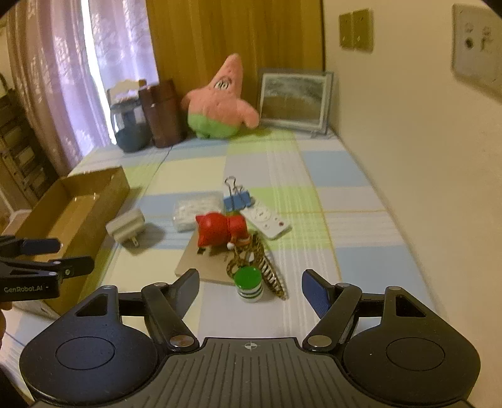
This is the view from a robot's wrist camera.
[request] The tan board at x=210, y=261 and the white remote: which one is nearer to the camera?
[reply] The tan board.
[request] Edge to edge, how wide is the white remote in centimetres? A rough figure will do.
[reply] 4 centimetres.
